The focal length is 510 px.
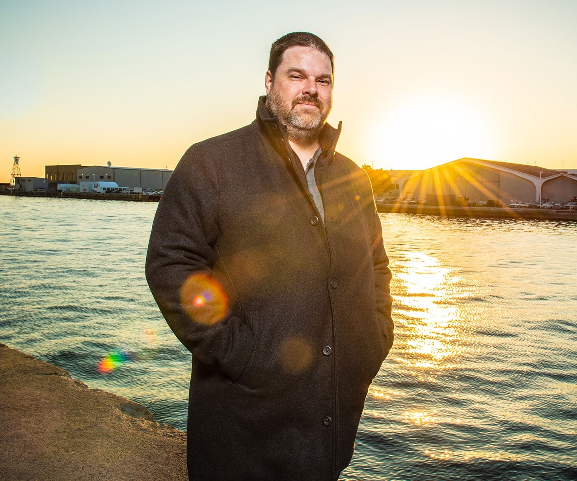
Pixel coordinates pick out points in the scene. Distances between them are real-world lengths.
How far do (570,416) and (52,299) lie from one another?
7.22m

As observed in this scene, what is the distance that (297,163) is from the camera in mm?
1579

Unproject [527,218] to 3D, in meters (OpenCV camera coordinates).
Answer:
(17.28, -1.61, 37.12)

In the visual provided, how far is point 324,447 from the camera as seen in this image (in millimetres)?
1501

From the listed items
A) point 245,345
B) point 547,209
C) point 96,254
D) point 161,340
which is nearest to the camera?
point 245,345

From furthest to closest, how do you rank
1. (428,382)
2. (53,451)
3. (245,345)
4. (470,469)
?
(428,382) → (470,469) → (53,451) → (245,345)

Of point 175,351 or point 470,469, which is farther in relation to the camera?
point 175,351

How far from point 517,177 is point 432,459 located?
160ft

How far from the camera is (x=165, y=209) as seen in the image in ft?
4.86

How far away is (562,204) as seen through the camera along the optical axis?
1802 inches

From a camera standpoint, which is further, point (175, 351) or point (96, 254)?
point (96, 254)

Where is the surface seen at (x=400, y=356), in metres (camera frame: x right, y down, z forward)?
(1.24, 1.29, 5.69)

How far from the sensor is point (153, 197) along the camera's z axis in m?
69.9

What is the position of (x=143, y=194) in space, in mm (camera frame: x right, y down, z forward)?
(-20686, -6552, 73312)

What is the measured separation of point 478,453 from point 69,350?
420 cm

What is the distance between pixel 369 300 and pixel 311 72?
0.78m

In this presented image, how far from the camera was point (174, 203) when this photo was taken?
4.85 feet

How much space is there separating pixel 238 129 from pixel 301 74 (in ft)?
0.92

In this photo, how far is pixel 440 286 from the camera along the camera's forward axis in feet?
33.1

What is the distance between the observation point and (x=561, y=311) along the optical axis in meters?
8.00

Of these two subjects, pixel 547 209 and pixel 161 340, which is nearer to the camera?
pixel 161 340

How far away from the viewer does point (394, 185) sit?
66688 millimetres

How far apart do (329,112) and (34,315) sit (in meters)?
6.64
